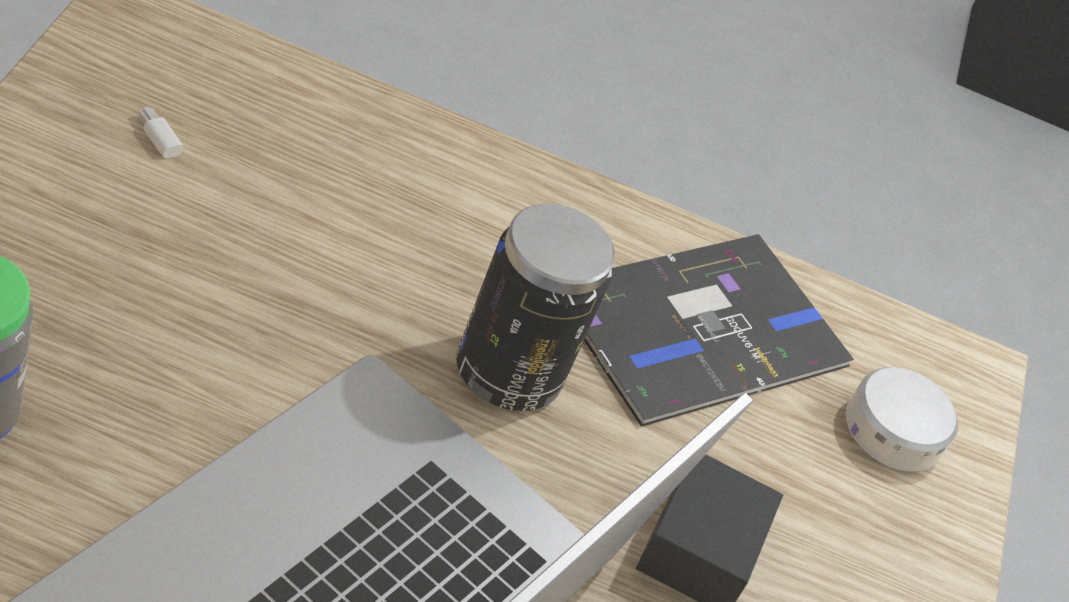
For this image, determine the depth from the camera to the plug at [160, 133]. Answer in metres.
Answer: 1.4 meters.
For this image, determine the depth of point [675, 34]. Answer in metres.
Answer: 2.8 meters.
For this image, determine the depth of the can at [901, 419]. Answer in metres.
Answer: 1.4 meters.
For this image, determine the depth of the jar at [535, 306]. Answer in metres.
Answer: 1.3 meters.
